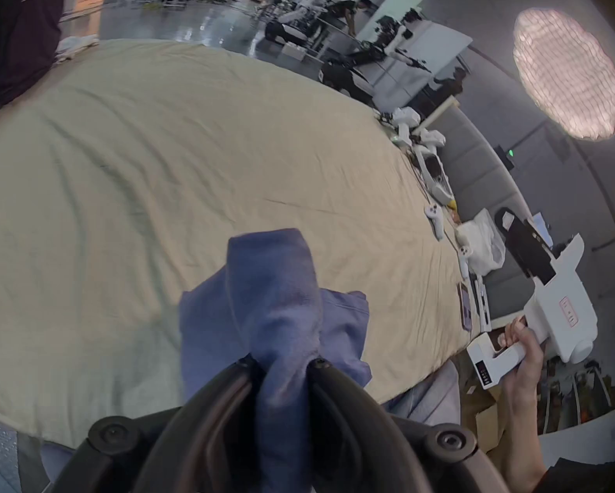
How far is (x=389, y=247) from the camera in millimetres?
493

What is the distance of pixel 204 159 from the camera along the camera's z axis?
330 millimetres

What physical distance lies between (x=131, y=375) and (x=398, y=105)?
3.259 m

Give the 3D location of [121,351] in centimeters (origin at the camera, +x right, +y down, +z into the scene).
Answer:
(-20.1, 11.3, 16.3)

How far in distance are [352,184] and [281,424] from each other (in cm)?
52.2

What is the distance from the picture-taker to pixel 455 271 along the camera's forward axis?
677 millimetres

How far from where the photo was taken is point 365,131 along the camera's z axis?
0.773 metres

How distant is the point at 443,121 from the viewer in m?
0.998

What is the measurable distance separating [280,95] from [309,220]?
46.7 cm

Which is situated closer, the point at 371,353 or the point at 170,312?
the point at 170,312

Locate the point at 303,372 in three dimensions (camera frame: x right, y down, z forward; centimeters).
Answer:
(-0.1, 5.3, 8.3)

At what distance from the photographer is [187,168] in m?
0.306

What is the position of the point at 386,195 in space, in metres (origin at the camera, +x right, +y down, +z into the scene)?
(0.225, -0.144, 0.597)

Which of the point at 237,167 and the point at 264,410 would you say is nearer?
the point at 264,410

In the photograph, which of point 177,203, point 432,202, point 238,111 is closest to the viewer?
point 177,203

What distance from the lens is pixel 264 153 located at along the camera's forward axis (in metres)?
0.411

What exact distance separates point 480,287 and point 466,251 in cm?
19.7

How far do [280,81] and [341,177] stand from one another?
0.468 metres

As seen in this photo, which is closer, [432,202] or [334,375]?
[334,375]

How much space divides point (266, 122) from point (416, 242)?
19.85 inches

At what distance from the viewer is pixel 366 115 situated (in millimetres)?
910

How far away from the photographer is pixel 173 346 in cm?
19.9

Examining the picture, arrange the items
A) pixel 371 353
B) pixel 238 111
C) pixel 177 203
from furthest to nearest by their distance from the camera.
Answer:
pixel 238 111 > pixel 371 353 > pixel 177 203
